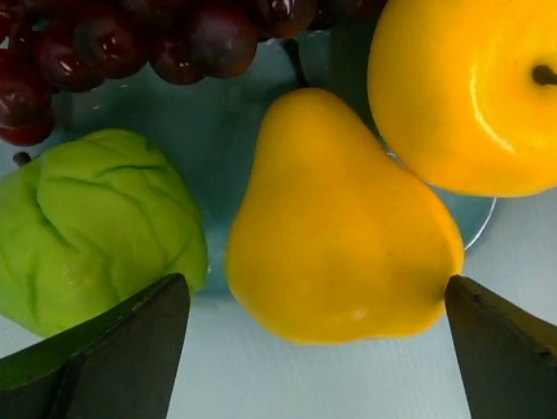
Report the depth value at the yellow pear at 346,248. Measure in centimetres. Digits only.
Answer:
14.1
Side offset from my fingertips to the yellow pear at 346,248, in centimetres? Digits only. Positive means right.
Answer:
+0.7
